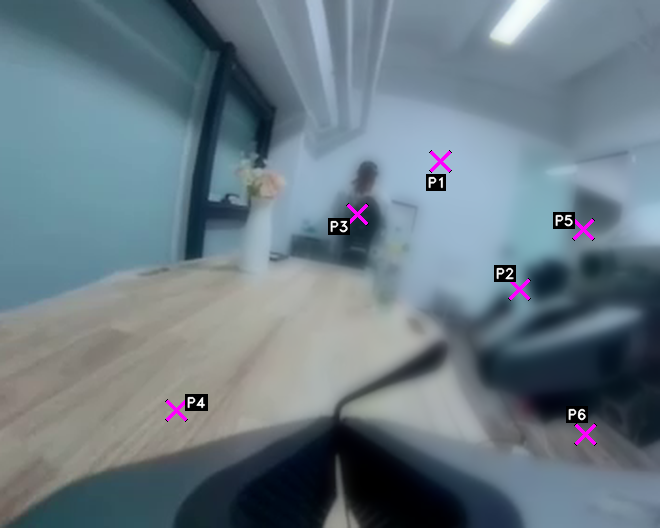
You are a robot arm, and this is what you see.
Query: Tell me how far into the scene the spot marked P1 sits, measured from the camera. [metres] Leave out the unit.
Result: 3.31
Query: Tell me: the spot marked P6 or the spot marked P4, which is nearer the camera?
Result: spot marked P4
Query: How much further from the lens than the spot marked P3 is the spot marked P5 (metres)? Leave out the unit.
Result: 0.96
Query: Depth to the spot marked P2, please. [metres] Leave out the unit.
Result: 3.36
